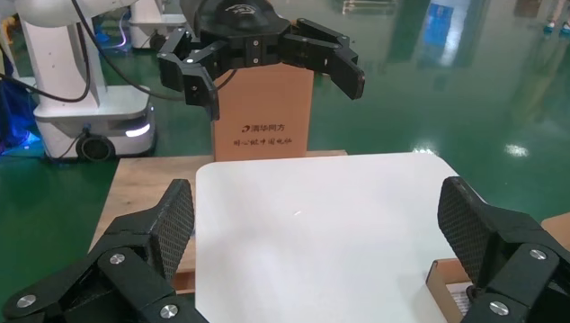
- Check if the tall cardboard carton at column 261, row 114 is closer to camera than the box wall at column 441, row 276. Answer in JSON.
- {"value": false}
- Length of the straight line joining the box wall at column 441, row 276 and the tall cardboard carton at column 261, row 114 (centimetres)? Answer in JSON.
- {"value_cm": 114.1}
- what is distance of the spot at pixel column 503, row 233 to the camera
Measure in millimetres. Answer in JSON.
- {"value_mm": 108}
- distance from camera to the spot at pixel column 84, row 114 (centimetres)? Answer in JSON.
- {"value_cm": 213.1}
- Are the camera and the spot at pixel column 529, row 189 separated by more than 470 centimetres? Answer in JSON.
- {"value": false}
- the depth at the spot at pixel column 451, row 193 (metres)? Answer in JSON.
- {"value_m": 0.136}
